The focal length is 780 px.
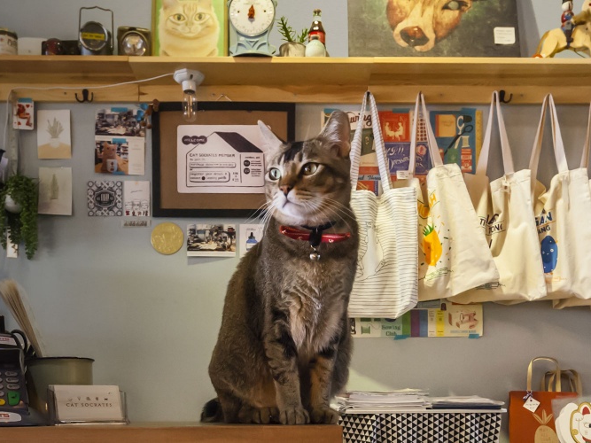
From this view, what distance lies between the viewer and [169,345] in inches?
89.5

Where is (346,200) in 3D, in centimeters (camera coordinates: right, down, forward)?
(8, -3, 129)

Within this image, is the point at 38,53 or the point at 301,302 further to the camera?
the point at 38,53

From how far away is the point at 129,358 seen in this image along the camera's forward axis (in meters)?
2.25

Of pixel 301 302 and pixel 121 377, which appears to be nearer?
pixel 301 302

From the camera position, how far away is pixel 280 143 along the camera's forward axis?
1351 millimetres

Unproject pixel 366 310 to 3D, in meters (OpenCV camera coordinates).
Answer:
(0.19, 0.25, 2.23)

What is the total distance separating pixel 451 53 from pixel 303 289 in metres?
1.45

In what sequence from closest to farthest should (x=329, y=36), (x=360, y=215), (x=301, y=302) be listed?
(x=301, y=302) → (x=360, y=215) → (x=329, y=36)

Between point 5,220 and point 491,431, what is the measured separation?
4.82 feet

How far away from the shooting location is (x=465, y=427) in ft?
7.15

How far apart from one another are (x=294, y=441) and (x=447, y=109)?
162 cm

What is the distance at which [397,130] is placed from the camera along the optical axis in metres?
2.44

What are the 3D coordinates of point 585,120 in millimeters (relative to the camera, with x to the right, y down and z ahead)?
(880, -310, 2560)

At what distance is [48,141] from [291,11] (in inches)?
33.9

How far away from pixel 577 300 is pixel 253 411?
1.48 meters

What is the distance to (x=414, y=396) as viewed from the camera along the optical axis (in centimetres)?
215

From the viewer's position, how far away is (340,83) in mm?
2382

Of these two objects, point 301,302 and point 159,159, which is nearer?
point 301,302

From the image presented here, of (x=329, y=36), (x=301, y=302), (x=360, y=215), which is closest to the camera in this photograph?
(x=301, y=302)

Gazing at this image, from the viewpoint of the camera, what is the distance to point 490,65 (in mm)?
2301

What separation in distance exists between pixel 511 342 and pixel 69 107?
4.94 ft

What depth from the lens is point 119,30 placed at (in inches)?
87.0
